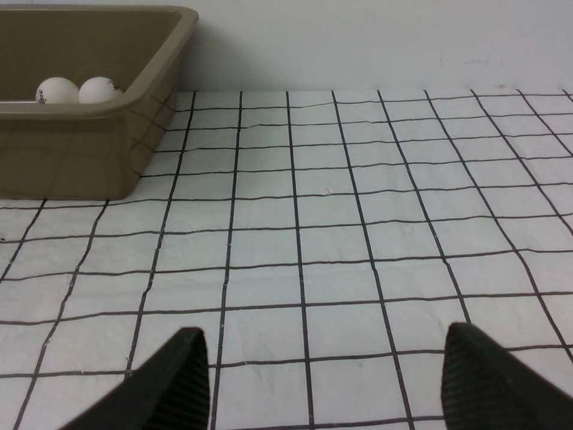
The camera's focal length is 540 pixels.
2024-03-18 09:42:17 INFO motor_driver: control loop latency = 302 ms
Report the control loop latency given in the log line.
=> 302 ms
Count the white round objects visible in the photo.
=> Two
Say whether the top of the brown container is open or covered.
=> The top of the brown container is open.
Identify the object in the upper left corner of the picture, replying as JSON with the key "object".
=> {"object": "brown container"}
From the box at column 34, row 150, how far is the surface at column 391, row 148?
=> Measured point to point, the box at column 34, row 150 and the surface at column 391, row 148 are 11.2 in apart.
